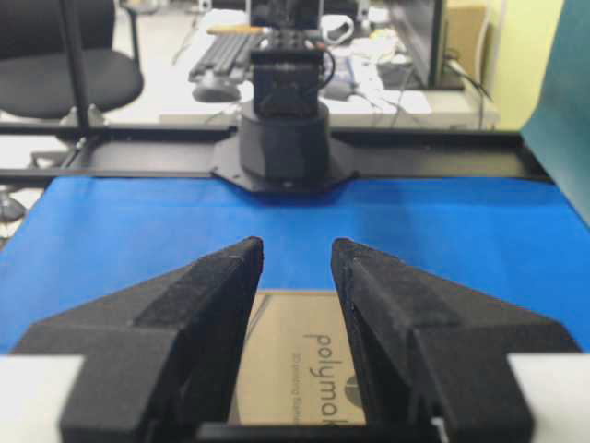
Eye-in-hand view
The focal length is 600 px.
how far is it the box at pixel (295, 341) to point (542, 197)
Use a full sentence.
Going straight from the box at pixel (295, 341) to point (542, 197) covers 329 mm.
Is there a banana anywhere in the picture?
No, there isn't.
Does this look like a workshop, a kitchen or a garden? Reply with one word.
Workshop
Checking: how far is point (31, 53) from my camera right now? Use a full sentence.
The camera depth at point (31, 53) is 1665 mm.
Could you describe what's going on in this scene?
Two dark gripper fingers reach over a bright blue surface, where a brown cardboard item printed with "polymak" lies between them. Behind it, a black mechanical base is mounted on a dark metal beam. Further back are a light-coloured desk with a keyboard and cables, and a black chair to the left.
